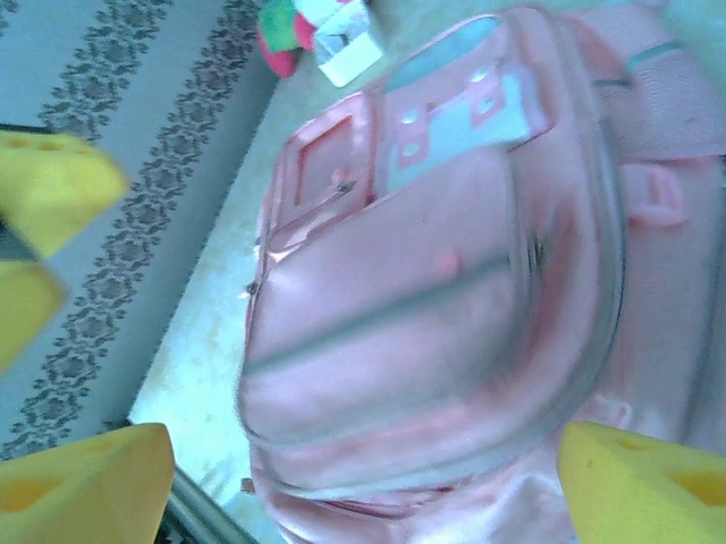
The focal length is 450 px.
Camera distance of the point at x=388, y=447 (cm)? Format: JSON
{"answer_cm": 21.2}
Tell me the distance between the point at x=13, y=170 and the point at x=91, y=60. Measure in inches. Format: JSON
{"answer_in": 20.8}
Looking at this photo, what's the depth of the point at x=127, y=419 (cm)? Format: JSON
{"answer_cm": 61.2}
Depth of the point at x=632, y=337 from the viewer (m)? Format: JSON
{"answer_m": 0.193}
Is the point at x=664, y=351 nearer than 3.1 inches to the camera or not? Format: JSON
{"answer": false}
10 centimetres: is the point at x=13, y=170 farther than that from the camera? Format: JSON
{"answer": true}
